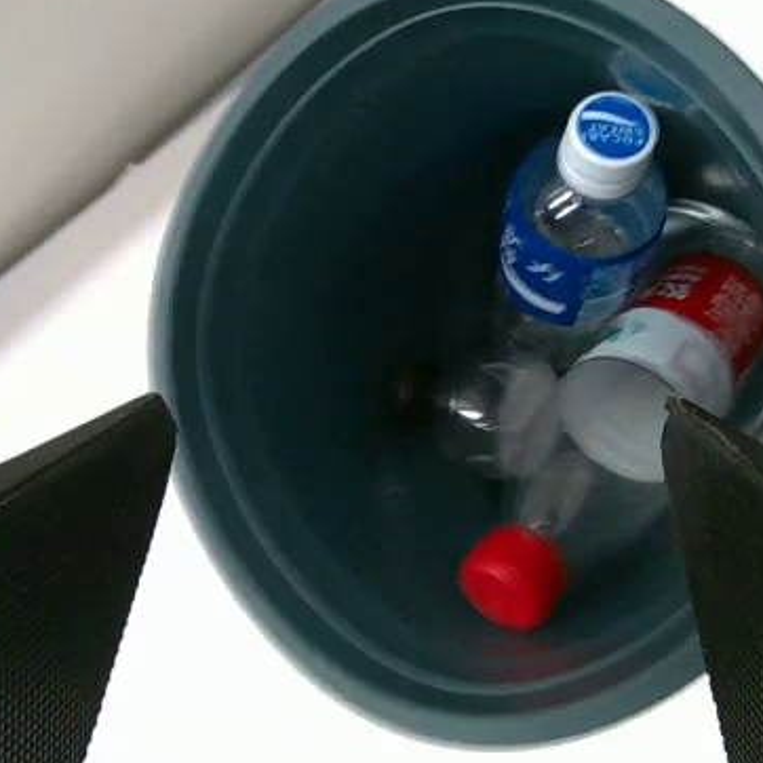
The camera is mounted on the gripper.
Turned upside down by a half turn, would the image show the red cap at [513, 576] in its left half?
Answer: yes
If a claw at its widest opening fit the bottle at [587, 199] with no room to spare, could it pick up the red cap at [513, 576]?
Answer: yes
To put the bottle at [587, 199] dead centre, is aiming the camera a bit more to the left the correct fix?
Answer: no
